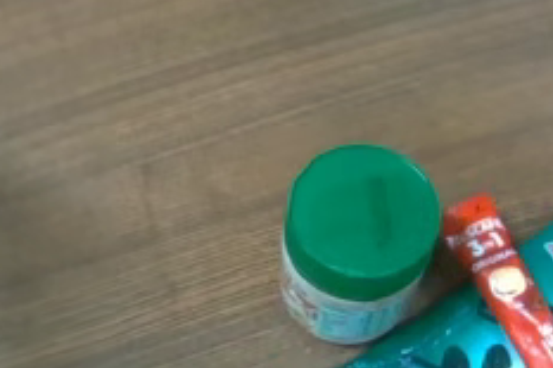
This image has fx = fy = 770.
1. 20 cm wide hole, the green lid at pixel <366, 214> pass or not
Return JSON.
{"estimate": true}
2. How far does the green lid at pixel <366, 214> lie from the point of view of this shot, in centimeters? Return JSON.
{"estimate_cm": 32.7}
